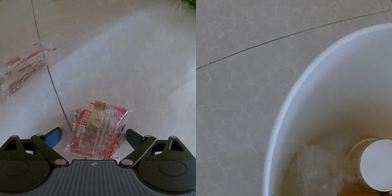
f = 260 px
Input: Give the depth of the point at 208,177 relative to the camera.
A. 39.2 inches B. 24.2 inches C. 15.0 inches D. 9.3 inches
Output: C
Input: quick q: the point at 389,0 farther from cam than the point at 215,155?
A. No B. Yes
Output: B
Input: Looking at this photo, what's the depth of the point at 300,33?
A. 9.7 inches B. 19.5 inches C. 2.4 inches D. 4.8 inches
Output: B
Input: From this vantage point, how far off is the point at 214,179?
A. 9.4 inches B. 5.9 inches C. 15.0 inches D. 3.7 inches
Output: C
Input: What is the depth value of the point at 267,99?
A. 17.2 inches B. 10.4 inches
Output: A
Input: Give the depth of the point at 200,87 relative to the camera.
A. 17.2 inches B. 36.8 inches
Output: A
